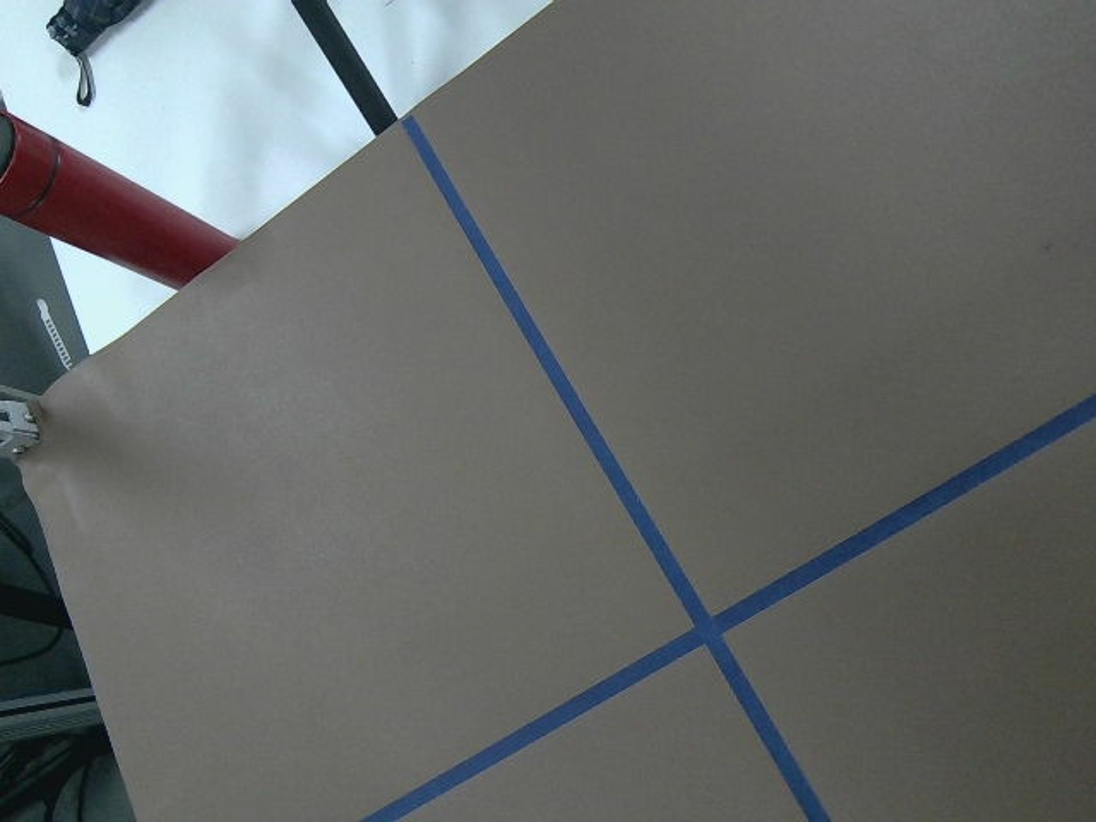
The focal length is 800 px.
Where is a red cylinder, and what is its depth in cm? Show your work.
Location: (59, 192)
Edges: (81, 247), (120, 174)
Span in the image = sqrt((120 - 81)^2 + (247 - 174)^2) = 83 px
Real span ≈ 6.0 cm
Depth = focal length * real span / span in the image = 800 * 6.0 / 83 = 57.8 cm
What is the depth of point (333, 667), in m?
0.505
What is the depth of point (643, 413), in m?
0.470
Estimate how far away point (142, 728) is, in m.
0.543
